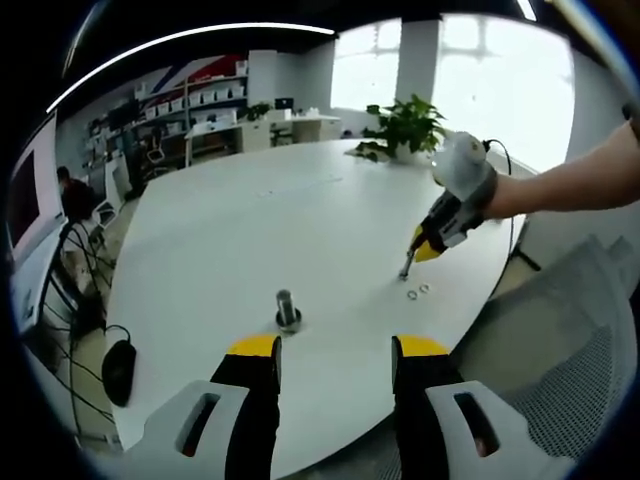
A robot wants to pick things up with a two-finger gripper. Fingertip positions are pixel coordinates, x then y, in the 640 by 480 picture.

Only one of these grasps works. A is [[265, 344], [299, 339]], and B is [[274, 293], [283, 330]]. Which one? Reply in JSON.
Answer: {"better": "B", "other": "misses"}

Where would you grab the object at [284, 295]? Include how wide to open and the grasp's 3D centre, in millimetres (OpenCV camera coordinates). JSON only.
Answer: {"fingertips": [[271, 313], [302, 308]], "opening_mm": 40, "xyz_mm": [-59, 86, 256]}

